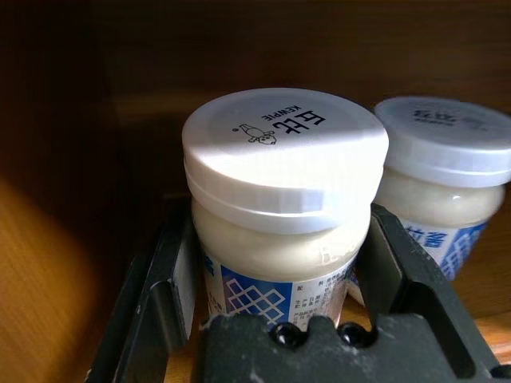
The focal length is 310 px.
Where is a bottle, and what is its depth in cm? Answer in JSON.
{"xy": [284, 163], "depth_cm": 6.7}
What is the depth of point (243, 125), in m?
0.080
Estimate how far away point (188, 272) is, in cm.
8.1
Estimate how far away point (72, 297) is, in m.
0.102
